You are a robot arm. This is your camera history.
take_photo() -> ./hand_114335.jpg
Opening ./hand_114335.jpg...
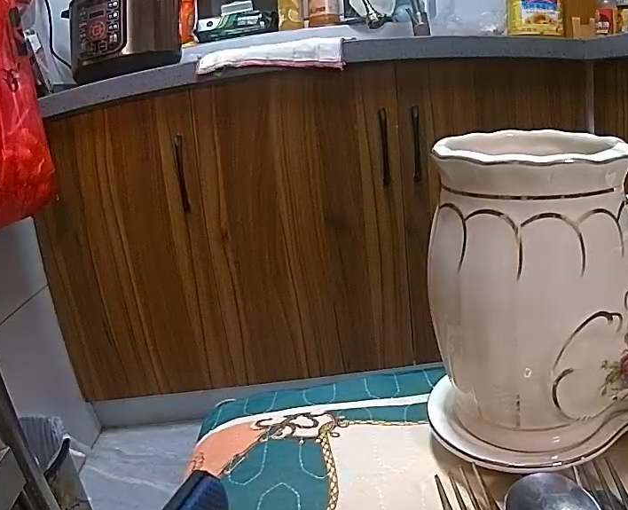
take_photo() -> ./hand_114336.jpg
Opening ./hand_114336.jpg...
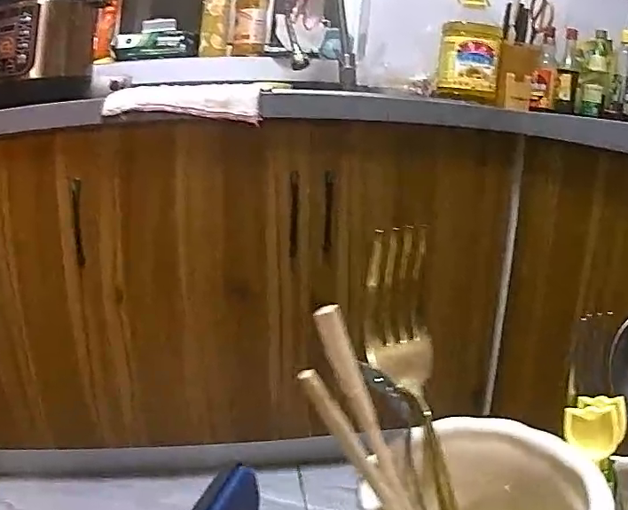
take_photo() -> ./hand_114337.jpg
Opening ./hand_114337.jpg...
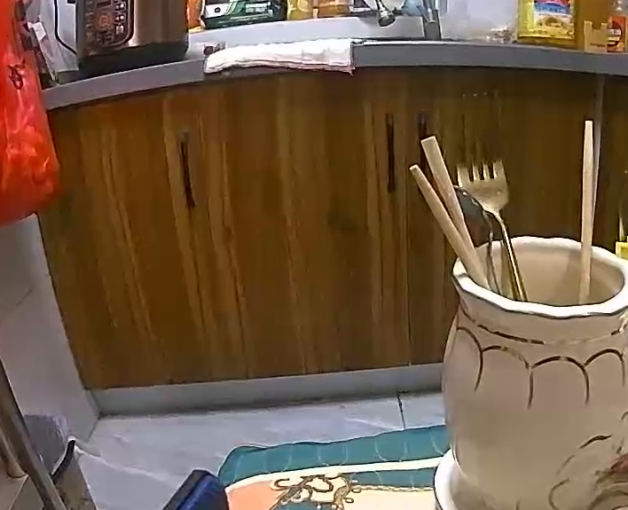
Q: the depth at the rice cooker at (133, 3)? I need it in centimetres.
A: 104.5 cm
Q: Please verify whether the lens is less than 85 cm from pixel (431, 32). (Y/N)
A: N
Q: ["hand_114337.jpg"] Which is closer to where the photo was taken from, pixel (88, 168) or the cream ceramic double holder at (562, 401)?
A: the cream ceramic double holder at (562, 401)
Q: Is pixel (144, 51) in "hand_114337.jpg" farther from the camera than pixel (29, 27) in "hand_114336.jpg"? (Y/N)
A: Y
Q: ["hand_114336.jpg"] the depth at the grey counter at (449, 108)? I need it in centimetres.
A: 96.0 cm
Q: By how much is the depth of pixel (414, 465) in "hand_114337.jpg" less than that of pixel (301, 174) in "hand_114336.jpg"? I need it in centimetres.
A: 65.8 cm
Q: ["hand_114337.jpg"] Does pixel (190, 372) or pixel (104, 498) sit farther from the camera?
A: pixel (190, 372)
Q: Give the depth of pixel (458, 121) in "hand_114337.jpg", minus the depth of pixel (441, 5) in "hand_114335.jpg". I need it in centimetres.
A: -42.8 cm
